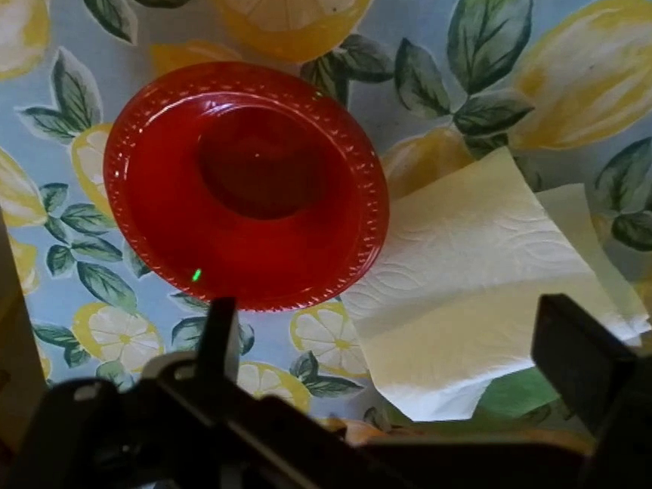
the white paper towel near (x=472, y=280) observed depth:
29.8 centimetres
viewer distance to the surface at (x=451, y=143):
29.5 centimetres
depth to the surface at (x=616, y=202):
30.7 centimetres
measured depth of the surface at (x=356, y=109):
29.0 centimetres
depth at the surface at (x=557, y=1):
25.2 centimetres
